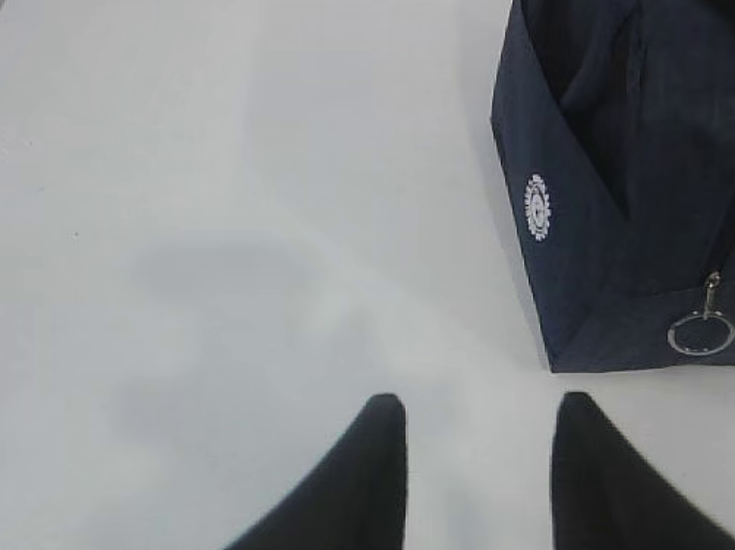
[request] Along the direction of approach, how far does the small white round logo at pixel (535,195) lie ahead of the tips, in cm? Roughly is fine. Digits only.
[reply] 25
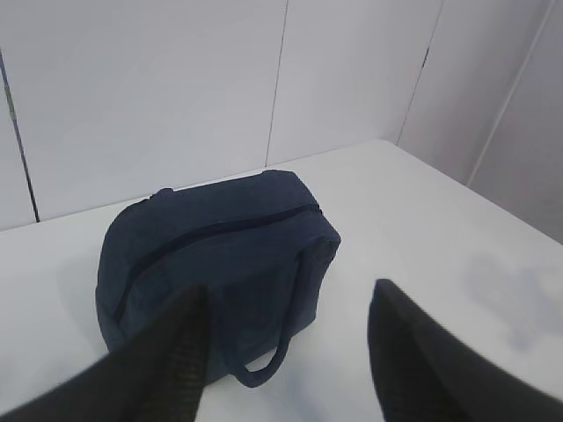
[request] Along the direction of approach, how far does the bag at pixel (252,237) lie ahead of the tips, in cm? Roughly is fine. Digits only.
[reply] 20
